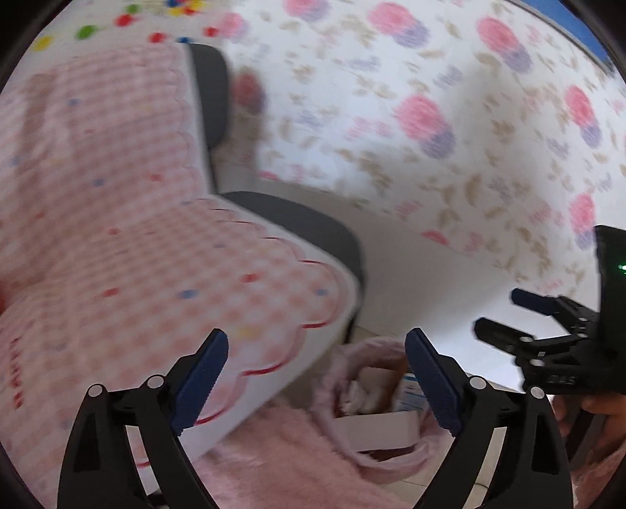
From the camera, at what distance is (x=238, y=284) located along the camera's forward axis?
10.20 inches

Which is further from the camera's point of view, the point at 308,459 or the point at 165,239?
the point at 165,239

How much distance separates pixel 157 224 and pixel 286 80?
0.491 metres

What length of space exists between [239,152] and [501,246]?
2.640 feet

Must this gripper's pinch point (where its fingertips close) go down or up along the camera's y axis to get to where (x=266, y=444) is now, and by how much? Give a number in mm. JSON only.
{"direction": "down", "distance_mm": 130}

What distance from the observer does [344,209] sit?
24.99 inches

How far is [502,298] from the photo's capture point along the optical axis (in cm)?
52.7

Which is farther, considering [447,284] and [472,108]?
[447,284]

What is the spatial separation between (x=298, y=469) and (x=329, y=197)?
605 mm

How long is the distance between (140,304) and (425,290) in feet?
2.182

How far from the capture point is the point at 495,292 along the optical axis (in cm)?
53.2

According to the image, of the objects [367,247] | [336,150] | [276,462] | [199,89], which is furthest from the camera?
[367,247]

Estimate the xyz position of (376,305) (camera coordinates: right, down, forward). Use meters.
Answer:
(0.197, 0.123, 0.750)

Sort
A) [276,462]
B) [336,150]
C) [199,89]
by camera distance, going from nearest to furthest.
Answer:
1. [276,462]
2. [199,89]
3. [336,150]

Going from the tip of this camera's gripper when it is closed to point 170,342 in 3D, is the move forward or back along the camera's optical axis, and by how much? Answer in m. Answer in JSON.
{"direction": "forward", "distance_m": 0.050}

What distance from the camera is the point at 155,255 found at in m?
0.275

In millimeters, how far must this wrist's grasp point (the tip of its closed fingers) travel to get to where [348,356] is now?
325

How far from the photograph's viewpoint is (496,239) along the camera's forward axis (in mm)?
471

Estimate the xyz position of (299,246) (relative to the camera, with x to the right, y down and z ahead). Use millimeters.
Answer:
(-21, -28, 326)

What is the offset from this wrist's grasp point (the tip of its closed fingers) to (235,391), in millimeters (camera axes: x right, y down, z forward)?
(-67, 69, 44)

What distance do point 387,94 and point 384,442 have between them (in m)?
0.725

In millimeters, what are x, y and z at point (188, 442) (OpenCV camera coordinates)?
(-101, 140, 134)

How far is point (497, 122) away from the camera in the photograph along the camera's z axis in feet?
1.114

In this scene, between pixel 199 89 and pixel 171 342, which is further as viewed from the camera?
pixel 199 89

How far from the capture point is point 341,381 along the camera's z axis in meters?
0.427

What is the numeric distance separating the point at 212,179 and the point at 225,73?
0.805ft

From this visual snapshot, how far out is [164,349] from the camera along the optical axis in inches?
6.83
